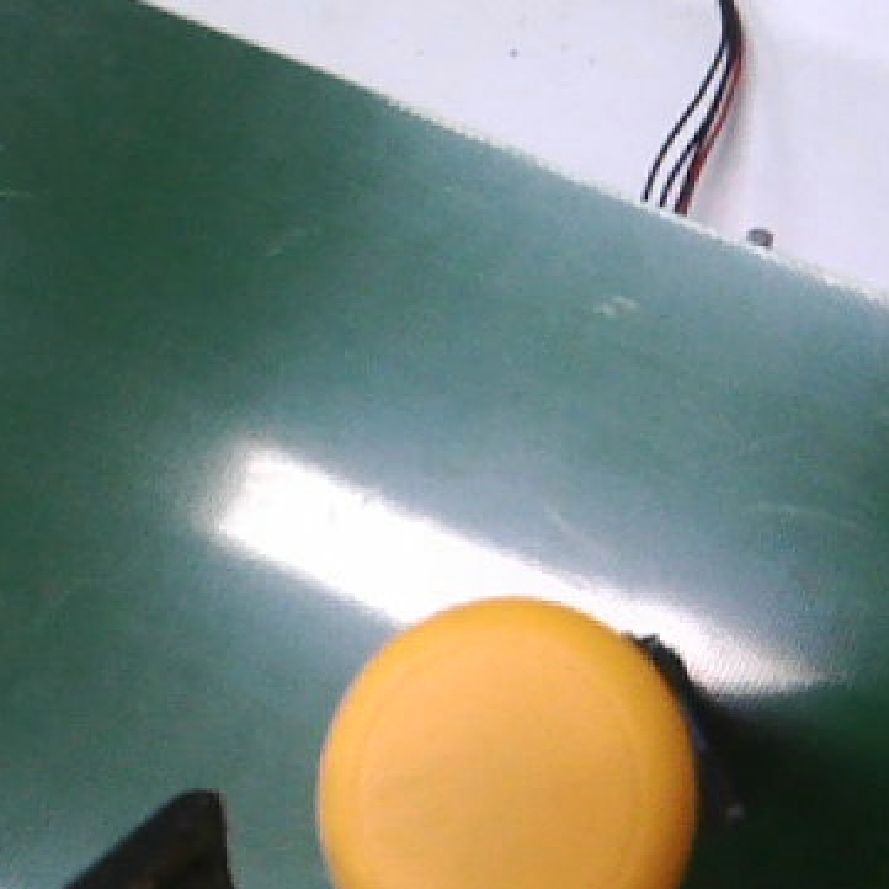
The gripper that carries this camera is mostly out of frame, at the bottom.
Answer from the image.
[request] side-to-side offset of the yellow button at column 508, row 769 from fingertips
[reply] Left: 0.9 cm
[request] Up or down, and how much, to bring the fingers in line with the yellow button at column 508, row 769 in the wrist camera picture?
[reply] Up: 0.5 cm
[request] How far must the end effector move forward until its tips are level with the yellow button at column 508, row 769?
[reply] 1.0 cm
